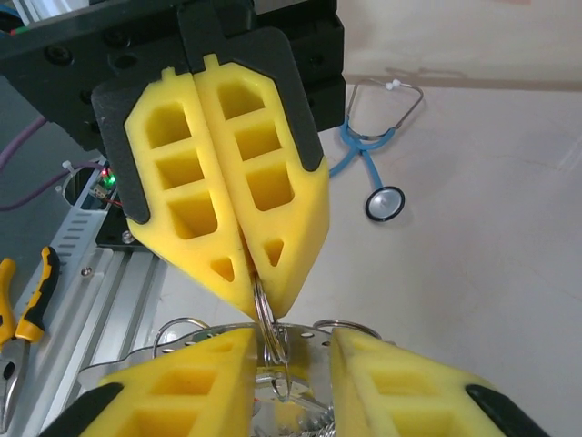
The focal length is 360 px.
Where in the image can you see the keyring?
[265,314]

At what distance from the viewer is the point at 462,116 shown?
1.788 ft

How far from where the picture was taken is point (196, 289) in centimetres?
34.0

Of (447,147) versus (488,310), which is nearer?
(488,310)

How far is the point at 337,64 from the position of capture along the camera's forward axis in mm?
133

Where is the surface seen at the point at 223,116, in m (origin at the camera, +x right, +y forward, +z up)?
(-0.016, 0.089, 0.026)

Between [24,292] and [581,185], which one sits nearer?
[24,292]

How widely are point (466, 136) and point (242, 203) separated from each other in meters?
0.514

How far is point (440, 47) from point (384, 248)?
428mm

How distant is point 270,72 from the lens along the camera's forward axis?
0.091 meters

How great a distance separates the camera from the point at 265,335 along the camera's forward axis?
0.088 metres

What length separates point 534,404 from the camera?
27.9cm

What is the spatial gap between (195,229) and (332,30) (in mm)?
83

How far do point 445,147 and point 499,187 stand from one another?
0.090 meters

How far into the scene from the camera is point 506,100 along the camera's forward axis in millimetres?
578

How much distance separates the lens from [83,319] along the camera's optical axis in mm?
318

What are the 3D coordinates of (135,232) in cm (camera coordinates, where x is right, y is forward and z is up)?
(-3.7, 8.6, -0.3)

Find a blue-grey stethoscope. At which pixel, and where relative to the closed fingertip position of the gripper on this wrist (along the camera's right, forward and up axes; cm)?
[386, 204], offset (10.7, 30.5, 4.9)

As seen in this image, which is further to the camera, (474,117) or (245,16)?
(474,117)
